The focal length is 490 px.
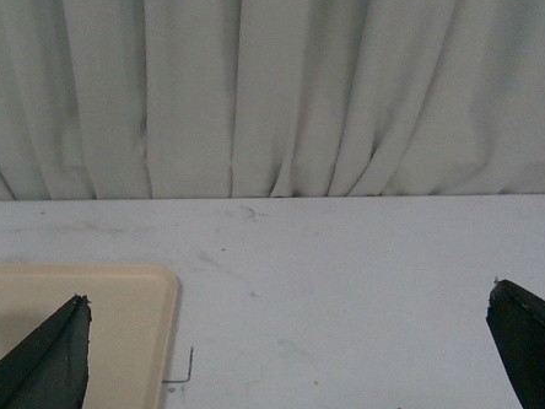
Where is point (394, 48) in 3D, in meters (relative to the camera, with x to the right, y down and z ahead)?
(0.122, -0.157, 0.499)

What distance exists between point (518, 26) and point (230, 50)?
0.29 meters

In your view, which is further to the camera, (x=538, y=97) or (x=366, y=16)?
(x=538, y=97)

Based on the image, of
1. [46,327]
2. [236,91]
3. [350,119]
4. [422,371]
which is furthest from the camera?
[350,119]

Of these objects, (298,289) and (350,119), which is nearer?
(298,289)

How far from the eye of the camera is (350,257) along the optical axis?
53.9 cm

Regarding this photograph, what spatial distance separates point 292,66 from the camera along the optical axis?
1.619ft

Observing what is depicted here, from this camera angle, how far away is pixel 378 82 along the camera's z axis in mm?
522

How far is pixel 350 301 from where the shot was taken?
0.48m

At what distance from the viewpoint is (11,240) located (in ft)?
1.76

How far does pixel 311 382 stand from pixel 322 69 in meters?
0.31

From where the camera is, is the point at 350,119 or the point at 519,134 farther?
the point at 519,134

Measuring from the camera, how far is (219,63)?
19.39 inches

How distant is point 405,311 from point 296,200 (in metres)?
0.21

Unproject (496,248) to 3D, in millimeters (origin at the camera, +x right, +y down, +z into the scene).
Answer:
(247, 49, 565)

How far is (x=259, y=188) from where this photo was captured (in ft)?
2.03

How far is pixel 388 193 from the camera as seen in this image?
646mm

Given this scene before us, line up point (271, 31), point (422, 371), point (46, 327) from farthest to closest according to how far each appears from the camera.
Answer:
point (271, 31) → point (422, 371) → point (46, 327)

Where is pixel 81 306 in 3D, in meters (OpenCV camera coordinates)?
(-0.037, 0.020, 0.091)

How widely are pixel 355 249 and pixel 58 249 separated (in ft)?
1.08

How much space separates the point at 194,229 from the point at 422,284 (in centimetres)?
25.5

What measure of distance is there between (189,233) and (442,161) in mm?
318

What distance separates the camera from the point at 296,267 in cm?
52.0
